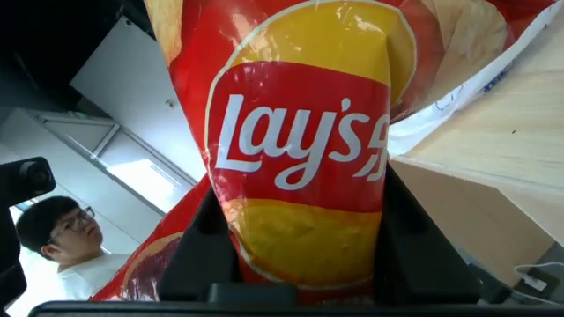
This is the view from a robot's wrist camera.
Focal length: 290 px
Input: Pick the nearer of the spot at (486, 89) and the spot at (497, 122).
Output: the spot at (497, 122)
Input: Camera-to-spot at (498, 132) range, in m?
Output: 0.315 m
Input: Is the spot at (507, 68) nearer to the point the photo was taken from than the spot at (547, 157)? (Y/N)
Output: N
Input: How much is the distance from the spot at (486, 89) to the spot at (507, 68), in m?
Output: 0.033 m
